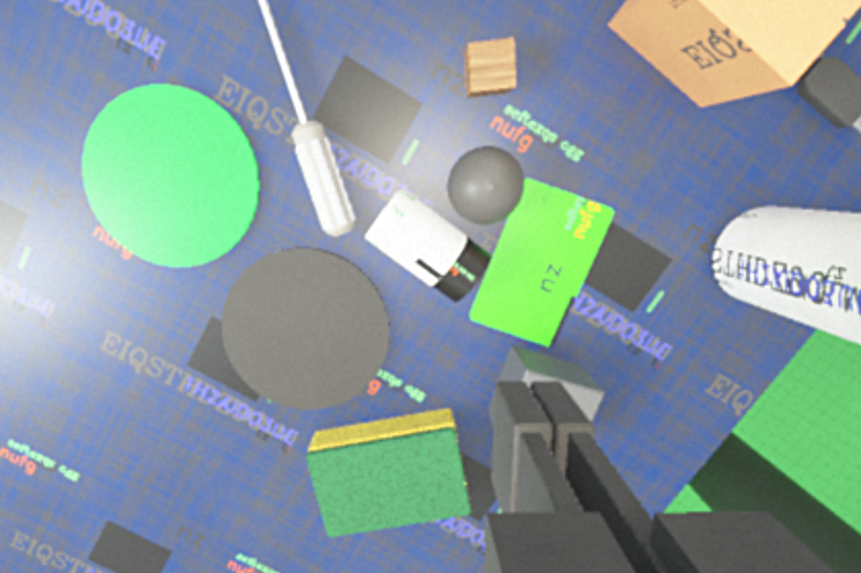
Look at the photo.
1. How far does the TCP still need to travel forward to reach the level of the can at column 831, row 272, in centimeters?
about 10.2 cm
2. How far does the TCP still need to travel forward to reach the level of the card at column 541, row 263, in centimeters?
about 18.9 cm
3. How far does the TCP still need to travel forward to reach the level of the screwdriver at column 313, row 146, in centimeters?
about 17.5 cm
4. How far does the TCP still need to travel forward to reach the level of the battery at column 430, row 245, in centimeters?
about 15.9 cm
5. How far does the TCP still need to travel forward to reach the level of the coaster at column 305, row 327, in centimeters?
about 18.9 cm
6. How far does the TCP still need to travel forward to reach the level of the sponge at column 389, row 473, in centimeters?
about 16.1 cm
